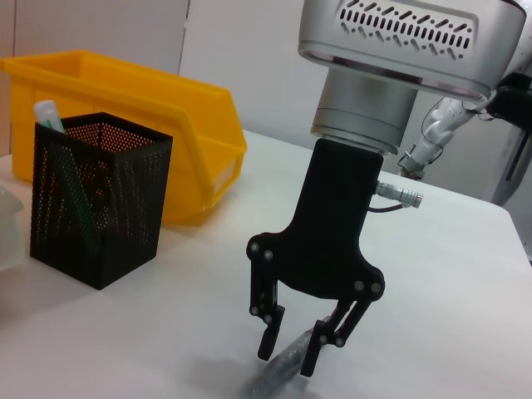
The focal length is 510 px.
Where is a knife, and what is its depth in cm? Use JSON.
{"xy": [283, 370], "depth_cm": 33.4}
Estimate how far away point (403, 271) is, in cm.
52.5
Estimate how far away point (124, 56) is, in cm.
74.2
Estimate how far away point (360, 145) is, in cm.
27.4
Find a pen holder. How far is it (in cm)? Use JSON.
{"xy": [100, 199], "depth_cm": 35.9}
